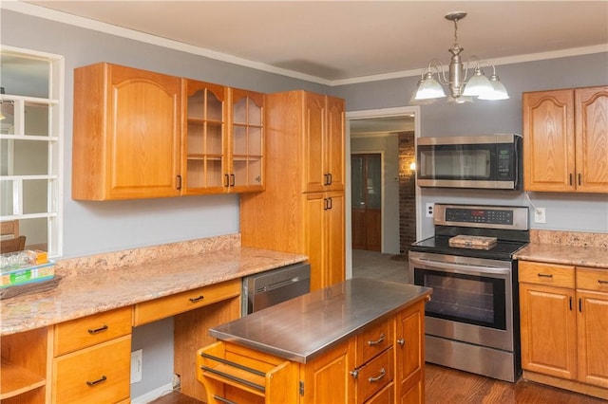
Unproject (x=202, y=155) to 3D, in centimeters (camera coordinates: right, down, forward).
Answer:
(-67, -31, 299)

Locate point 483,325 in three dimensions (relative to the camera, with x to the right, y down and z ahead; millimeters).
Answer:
(1266, 877, 3178)

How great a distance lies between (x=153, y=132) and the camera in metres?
2.66

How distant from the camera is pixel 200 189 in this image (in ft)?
9.73

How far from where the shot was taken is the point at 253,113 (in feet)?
11.1

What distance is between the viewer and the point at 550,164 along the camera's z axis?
317cm

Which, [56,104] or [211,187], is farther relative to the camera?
[211,187]

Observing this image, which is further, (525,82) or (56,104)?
(525,82)

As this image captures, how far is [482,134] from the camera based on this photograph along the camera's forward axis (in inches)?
146

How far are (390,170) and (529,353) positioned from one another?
5.39m

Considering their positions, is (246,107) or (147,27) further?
(246,107)

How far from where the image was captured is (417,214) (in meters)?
4.04

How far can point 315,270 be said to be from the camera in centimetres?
348

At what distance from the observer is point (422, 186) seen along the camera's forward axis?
3.73m

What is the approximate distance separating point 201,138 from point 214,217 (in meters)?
0.70

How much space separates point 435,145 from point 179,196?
6.68ft

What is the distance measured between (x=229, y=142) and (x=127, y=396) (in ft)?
5.52

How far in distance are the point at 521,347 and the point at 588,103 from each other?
1.72m

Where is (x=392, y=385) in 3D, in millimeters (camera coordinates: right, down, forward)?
(409, 846, 2068)

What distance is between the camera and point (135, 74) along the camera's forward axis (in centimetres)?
255

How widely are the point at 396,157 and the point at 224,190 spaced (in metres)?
5.51
